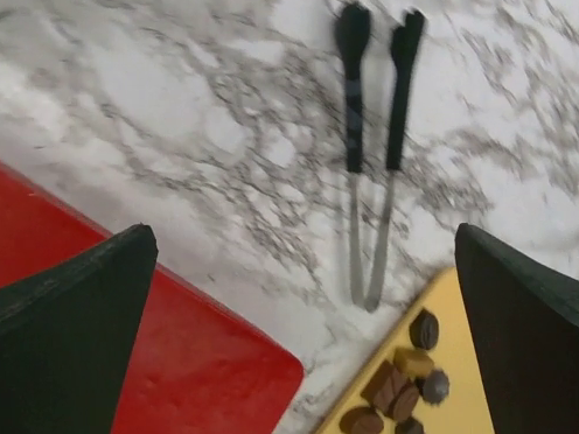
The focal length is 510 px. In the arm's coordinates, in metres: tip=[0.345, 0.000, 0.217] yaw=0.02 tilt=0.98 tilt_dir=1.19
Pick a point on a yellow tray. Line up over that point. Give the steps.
Yellow tray: at (455, 421)
Where the gripper would land: (155, 199)
Error right in the image ≈ 0.263 m
Error up in the image ≈ -0.212 m
Image right, in the arm's axes = (cos(yaw), sin(yaw)) = (cos(0.02), sin(0.02)) = (1.000, 0.020)
Image up, in the arm's axes = (-sin(yaw), cos(yaw)) = (-0.020, 1.000)
Move = error right × image right + error up × image up = 0.263 × (1.000, 0.020) + (-0.212) × (-0.020, 1.000) = (0.267, -0.207) m
Target = tip + move = (0.345, 0.000) + (0.267, -0.207) = (0.612, -0.207) m
Distance to move = √(0.267² + (-0.207)²) = 0.338 m
Lined up already (within 0.02 m)? 0.338 ≥ 0.02, so no
